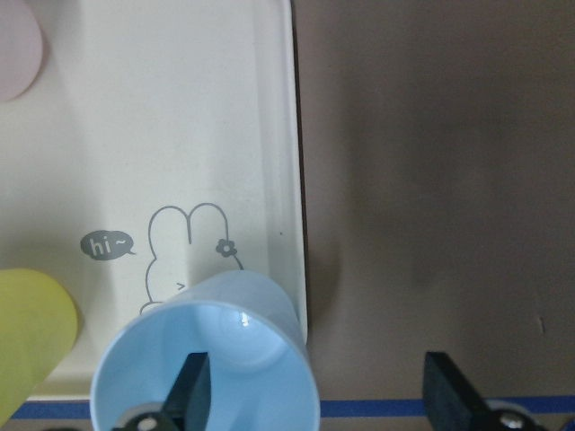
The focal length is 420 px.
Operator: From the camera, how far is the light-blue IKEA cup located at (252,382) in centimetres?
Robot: ~20.4 centimetres.
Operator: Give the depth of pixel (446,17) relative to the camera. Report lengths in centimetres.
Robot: ~19.5 centimetres.
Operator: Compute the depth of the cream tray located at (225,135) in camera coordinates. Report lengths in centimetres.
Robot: ~20.7 centimetres.
